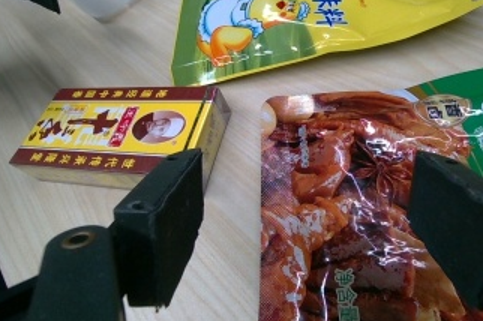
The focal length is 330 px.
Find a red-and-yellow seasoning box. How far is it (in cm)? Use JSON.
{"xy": [107, 131], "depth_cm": 18.4}
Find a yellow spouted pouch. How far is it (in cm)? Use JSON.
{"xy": [270, 15], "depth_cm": 21.6}
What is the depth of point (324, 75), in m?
0.20
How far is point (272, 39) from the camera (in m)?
0.21
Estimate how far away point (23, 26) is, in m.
0.34
